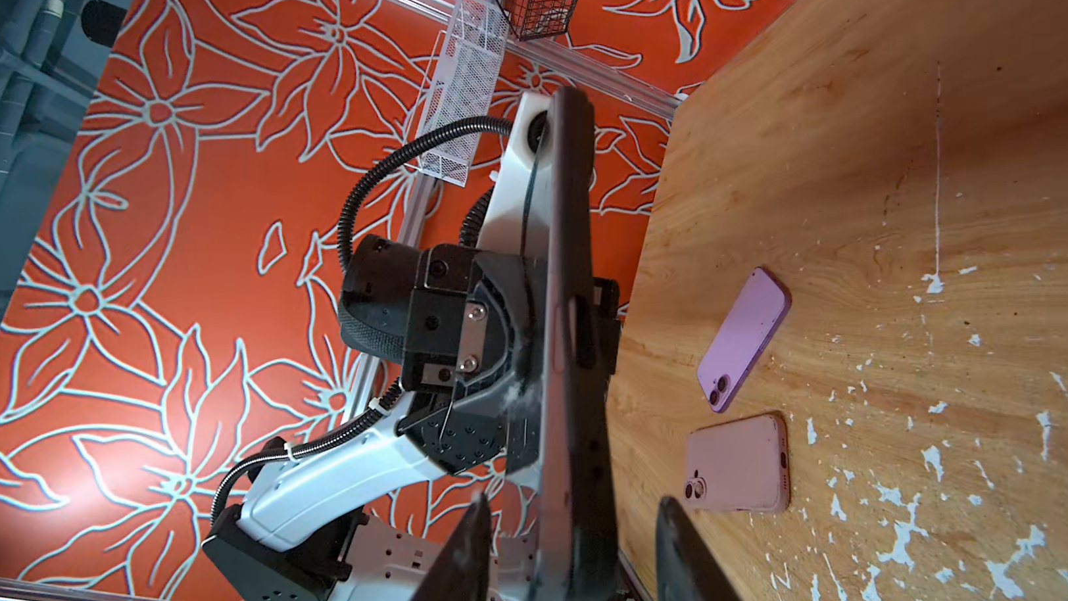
The real-world length of the pink phone case @ (760, 306) comes to approximately 142 mm.
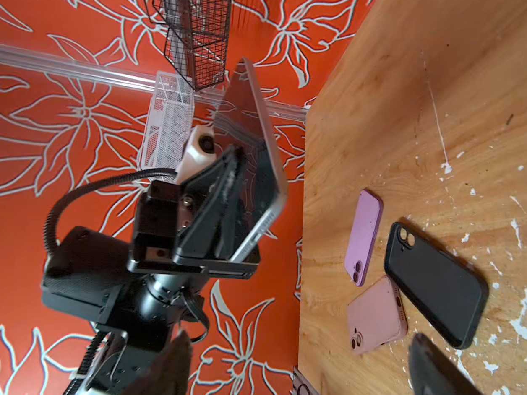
The real-world length of the black phone case @ (439, 285) comes to approximately 153 mm.
